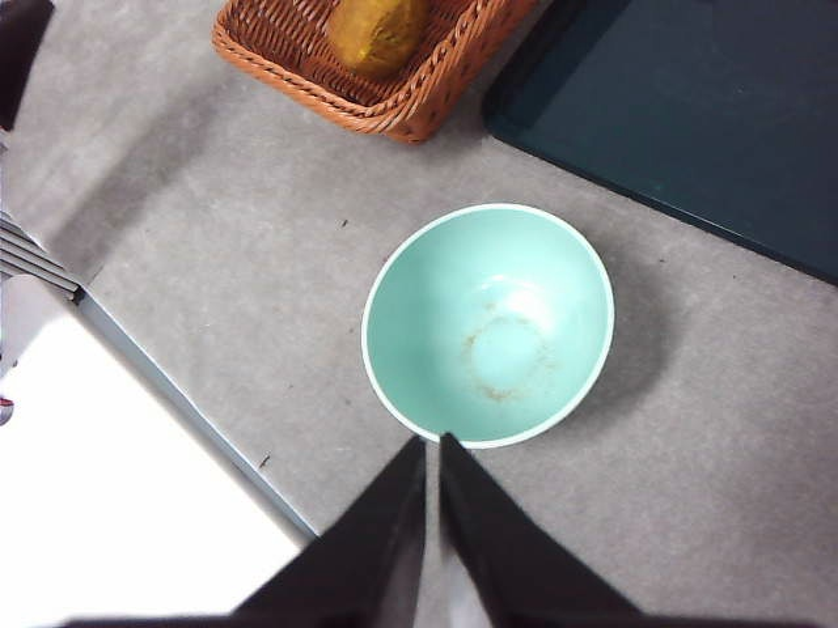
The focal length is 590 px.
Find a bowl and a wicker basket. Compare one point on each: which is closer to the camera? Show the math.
Bowl: at (487, 327), depth: about 32.8 cm
Wicker basket: at (271, 39), depth: about 43.8 cm
Compare the depths: 32.8 < 43.8
Closer to the camera: bowl
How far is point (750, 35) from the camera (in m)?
0.333
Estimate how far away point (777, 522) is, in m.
0.254
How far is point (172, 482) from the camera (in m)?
0.365
